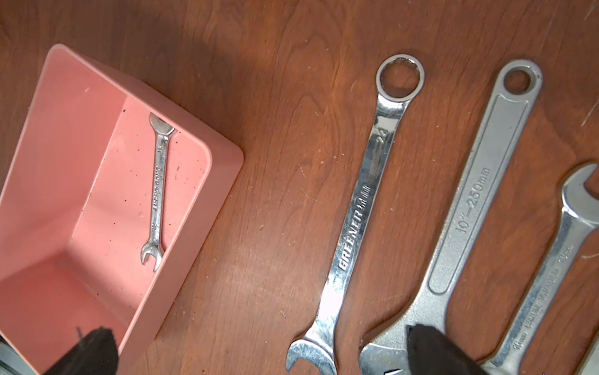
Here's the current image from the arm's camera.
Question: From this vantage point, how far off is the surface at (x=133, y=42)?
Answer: About 28.8 cm.

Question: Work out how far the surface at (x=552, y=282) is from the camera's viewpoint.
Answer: About 23.1 cm.

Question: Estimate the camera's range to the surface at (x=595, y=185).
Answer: About 22.3 cm.

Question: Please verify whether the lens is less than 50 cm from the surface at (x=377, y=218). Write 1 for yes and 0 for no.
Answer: 1

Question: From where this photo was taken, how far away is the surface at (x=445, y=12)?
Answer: About 22.9 cm.

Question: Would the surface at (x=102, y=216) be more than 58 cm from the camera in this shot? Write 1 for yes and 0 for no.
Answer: 0

